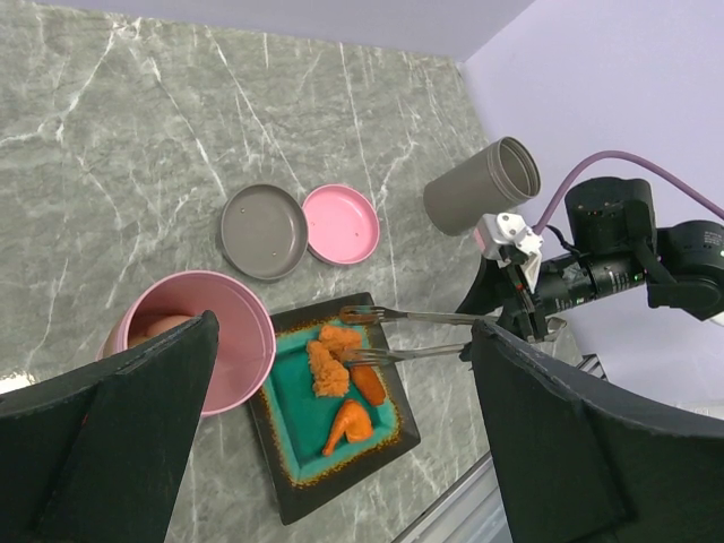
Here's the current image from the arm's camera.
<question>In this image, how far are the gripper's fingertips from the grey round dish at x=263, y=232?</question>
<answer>~404 millimetres</answer>
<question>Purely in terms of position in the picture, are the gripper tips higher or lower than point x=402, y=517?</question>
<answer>higher</answer>
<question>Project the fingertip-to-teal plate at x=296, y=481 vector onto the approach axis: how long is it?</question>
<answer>~44 millimetres</answer>
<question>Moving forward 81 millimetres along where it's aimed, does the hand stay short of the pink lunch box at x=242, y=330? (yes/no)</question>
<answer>yes</answer>
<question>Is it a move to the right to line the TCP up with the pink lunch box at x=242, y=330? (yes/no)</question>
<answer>no</answer>
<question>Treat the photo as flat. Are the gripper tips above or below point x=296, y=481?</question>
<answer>above</answer>
